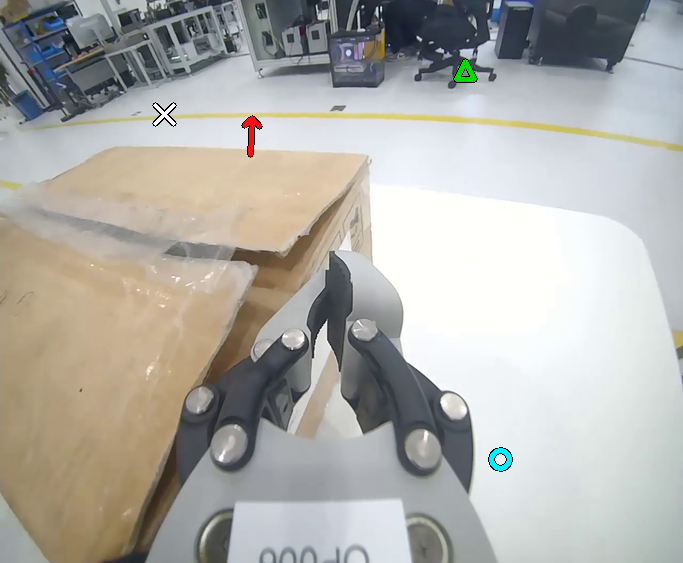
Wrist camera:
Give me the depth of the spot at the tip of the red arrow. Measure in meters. 2.29 metres.
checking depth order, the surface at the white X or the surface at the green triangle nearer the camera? The surface at the green triangle.
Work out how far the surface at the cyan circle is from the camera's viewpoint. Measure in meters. 0.19 metres.
